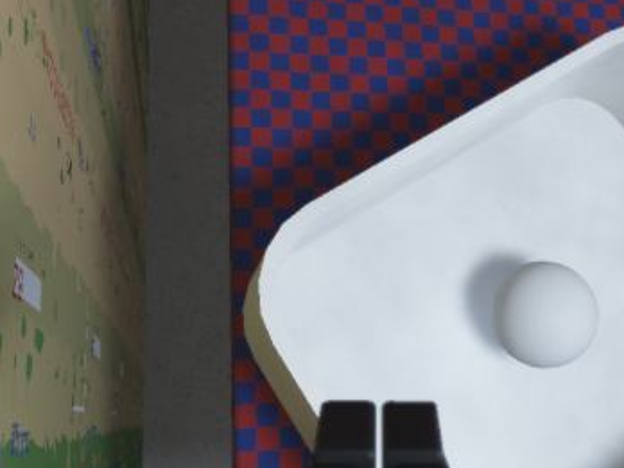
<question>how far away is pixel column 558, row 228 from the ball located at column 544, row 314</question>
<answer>Looks like 8.8 cm.</answer>
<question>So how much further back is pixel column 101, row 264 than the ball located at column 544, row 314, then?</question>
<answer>My estimate is 18.4 cm.</answer>
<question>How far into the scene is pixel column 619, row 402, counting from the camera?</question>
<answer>I'd estimate 45.3 cm.</answer>
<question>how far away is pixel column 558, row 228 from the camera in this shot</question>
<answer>Roughly 47.1 cm.</answer>
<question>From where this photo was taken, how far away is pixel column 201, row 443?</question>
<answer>132.2 cm.</answer>
